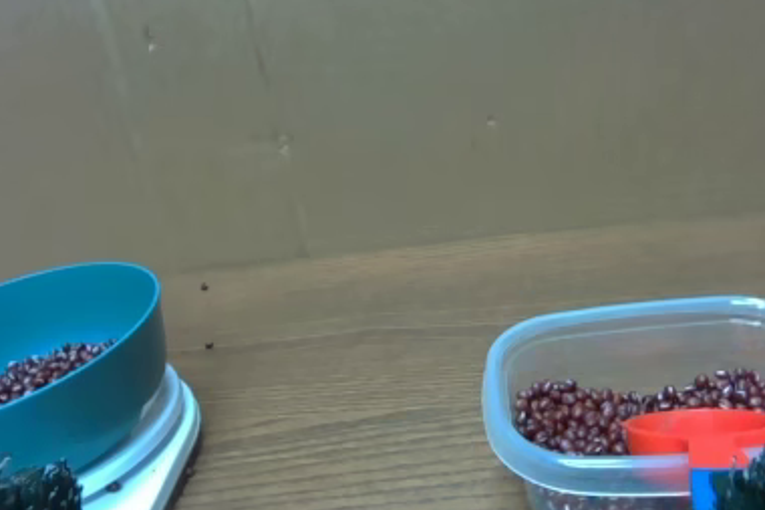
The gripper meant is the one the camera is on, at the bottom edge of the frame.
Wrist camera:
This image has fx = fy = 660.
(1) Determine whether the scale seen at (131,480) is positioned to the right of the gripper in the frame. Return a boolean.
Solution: False
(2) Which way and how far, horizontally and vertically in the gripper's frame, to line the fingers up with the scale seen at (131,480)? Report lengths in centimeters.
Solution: Left: 14.7 cm / down: 18.2 cm.
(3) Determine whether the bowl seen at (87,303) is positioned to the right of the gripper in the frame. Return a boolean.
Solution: False
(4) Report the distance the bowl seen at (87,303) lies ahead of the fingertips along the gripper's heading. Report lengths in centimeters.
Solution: Approximately 31.1 cm.
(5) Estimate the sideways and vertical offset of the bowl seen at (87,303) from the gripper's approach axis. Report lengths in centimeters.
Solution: Left: 21.2 cm / down: 13.4 cm.
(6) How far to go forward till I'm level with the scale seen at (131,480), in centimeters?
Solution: Approximately 19.9 cm.
